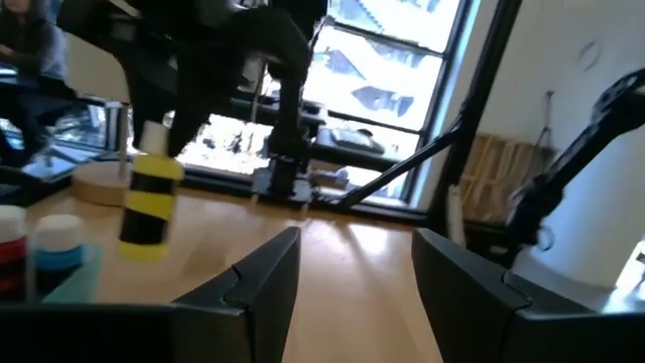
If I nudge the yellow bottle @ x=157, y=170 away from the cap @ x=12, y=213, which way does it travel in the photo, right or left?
Right

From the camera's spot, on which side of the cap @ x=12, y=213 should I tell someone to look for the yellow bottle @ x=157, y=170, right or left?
Right

